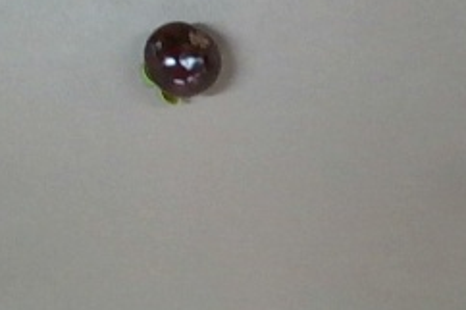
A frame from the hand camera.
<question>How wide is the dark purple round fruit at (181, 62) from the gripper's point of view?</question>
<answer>Looks like 2.2 in.</answer>
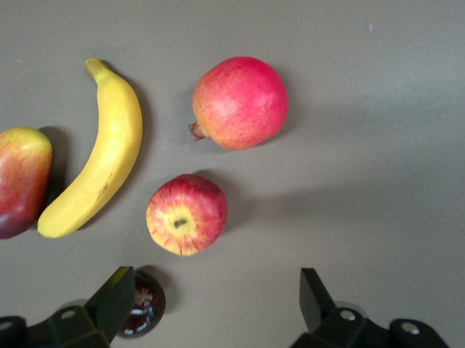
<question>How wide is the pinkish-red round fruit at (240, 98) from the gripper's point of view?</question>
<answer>Looks like 3.0 in.</answer>
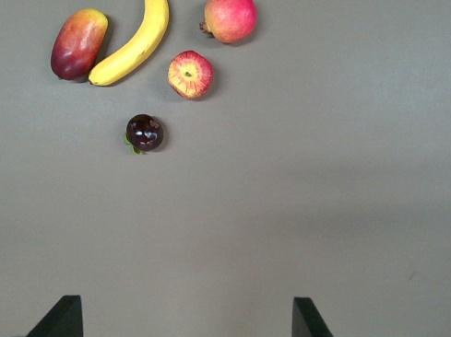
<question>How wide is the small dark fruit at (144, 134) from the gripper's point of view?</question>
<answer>Looks like 2.4 in.</answer>
